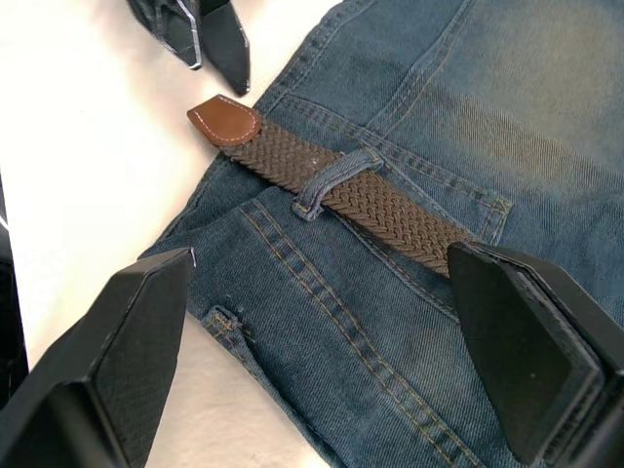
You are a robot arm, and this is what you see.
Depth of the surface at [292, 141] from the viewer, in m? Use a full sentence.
The distance between the lens and the surface at [292, 141] is 0.209 m.
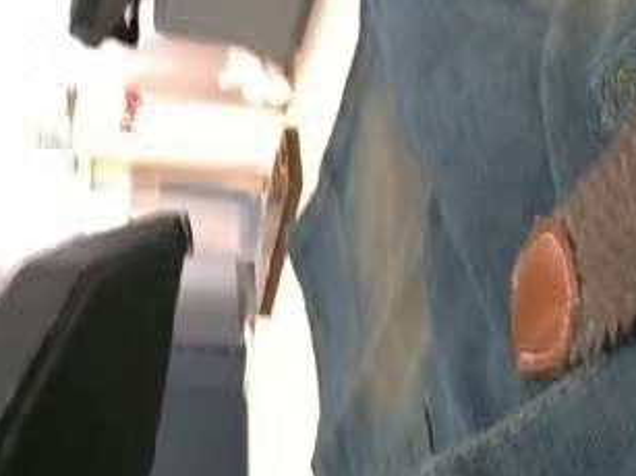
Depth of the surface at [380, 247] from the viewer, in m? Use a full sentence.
The distance between the lens and the surface at [380, 247] is 0.363 m.
